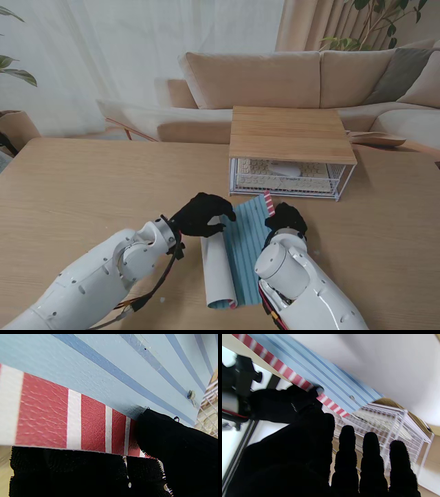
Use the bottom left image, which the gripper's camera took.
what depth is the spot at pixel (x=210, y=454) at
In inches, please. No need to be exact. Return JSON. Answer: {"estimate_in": 2}
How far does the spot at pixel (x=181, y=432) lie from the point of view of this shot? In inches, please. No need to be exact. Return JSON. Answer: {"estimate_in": 3}
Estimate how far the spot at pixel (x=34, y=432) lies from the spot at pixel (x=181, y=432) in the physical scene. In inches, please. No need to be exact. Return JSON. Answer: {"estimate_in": 2}
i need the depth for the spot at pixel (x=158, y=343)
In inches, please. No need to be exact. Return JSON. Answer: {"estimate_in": 4}
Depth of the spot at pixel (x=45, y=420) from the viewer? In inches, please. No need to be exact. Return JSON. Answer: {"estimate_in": 3}
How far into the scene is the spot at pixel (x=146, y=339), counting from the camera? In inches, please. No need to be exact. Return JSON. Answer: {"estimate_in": 4}
